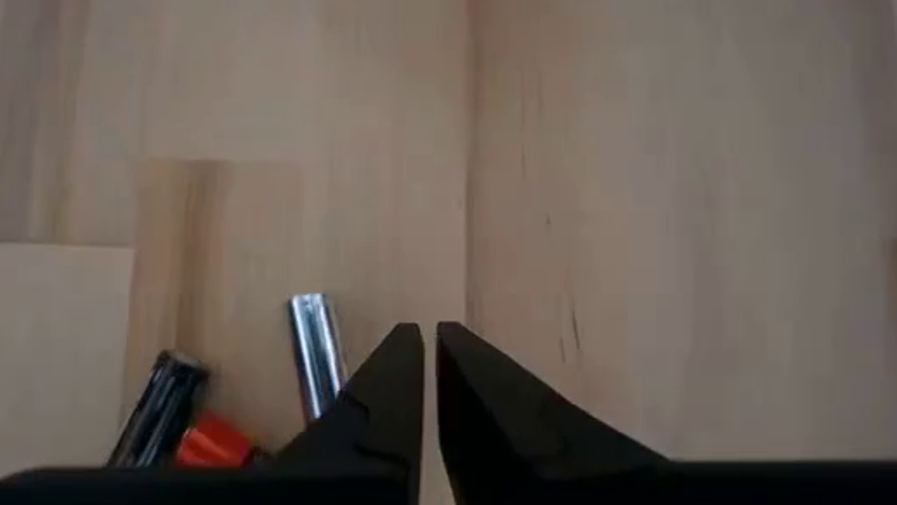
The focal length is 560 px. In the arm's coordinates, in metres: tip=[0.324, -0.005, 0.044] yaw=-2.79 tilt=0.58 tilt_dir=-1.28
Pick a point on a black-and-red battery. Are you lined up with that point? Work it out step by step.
Black-and-red battery: at (176, 434)
Going straight down, the gripper lands at: (412, 357)
Error right in the image ≈ -0.060 m
Error up in the image ≈ -0.019 m
Image right, in the arm's axes = (cos(yaw), sin(yaw)) = (cos(-2.79), sin(-2.79)) = (-0.939, -0.344)
Image up, in the arm's axes = (-sin(yaw), cos(yaw)) = (0.344, -0.939)
Move = error right · image right + error up · image up = -0.060 · (-0.939, -0.344) + (-0.019) · (0.344, -0.939) = (0.050, 0.038) m
Goal = tip + move = (0.324, -0.005) + (0.050, 0.038) = (0.374, 0.033) m
Distance to move = √(0.050² + 0.038²) = 0.063 m
Lined up (within 0.02 m)? 0.063 ≥ 0.02, so no
